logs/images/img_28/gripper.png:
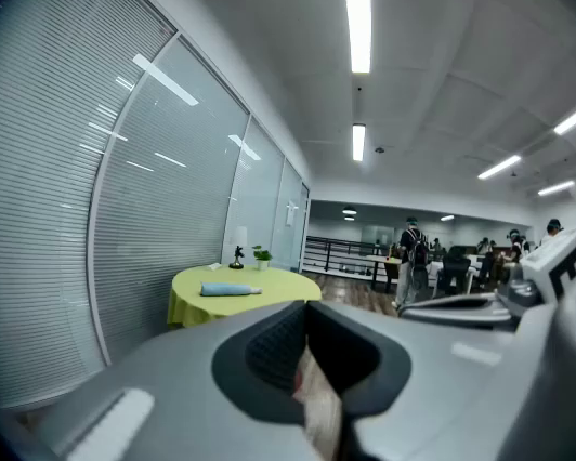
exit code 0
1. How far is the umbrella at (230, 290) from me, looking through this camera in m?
0.84 m
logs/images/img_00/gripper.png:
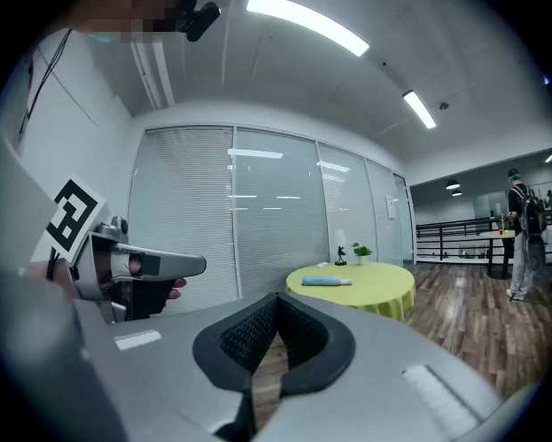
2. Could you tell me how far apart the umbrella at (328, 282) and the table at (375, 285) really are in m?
0.31 m
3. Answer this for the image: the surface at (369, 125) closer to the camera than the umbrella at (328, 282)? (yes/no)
no
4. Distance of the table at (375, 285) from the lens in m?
0.67 m
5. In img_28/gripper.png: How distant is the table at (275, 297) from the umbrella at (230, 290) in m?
0.26 m
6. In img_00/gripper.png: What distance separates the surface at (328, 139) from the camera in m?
1.81 m
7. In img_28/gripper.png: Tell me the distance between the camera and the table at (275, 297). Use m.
0.92 m
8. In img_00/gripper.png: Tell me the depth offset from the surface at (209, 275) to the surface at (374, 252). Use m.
0.76 m
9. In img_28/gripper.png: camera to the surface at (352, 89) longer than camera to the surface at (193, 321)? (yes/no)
yes
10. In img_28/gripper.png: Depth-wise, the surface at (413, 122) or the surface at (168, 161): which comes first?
the surface at (168, 161)
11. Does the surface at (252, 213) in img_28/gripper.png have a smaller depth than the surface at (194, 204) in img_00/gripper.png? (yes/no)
no
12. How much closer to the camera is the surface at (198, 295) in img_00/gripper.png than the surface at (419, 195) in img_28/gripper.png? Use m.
2.48 m
